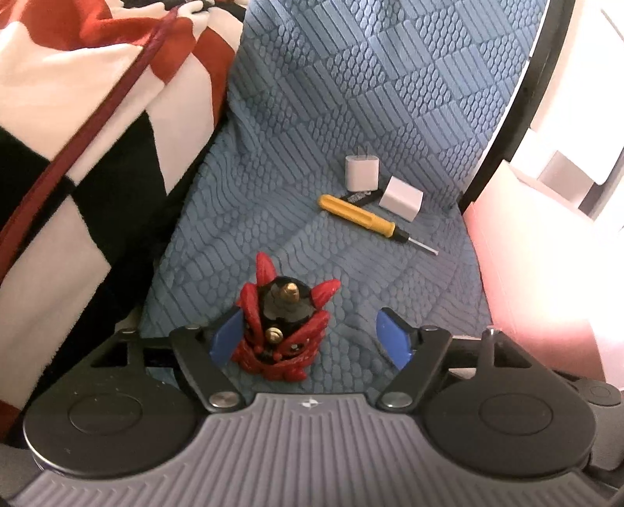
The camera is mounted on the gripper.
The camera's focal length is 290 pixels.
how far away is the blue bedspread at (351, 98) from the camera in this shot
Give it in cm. 32 centimetres
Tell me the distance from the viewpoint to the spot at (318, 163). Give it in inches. 15 inches
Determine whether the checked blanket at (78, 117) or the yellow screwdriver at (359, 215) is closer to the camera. The checked blanket
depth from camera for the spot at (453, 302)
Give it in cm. 31 centimetres
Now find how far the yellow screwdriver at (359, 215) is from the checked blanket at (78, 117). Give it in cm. 30 centimetres
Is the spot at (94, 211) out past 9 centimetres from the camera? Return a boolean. True
